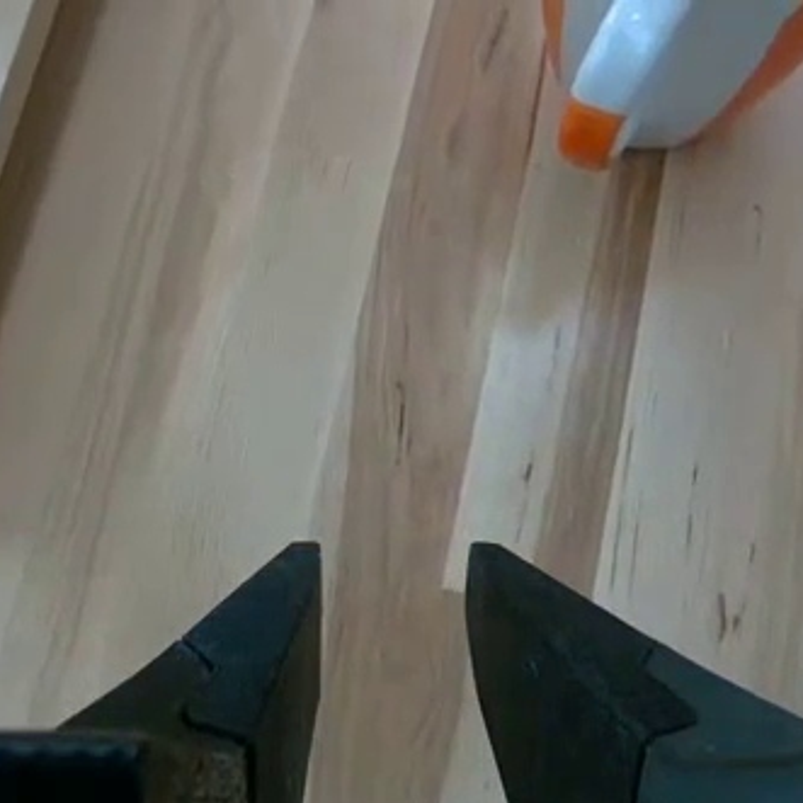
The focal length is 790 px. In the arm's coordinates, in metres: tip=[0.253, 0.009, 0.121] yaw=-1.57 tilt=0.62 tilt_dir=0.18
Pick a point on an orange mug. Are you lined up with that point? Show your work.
Orange mug: at (670, 64)
Spot straight below the gripper: (424, 621)
Offset right in the image ≈ 0.062 m
Offset up in the image ≈ 0.124 m
Image right, in the arm's axes = (cos(yaw), sin(yaw)) = (cos(-1.57), sin(-1.57)) = (0.001, -1.000)
Image up, in the arm's axes = (-sin(yaw), cos(yaw)) = (1.000, 0.001)
Move = offset right * image right + offset up * image up = 0.062 * (0.001, -1.000) + 0.124 * (1.000, 0.001) = (0.124, -0.062) m
Goal = tip + move = (0.253, 0.009) + (0.124, -0.062) = (0.377, -0.053) m
Distance to move = sqrt(0.124^2 + (-0.062)^2) = 0.139 m
Lined up (within 0.02 m)? 0.139 >= 0.02, so no
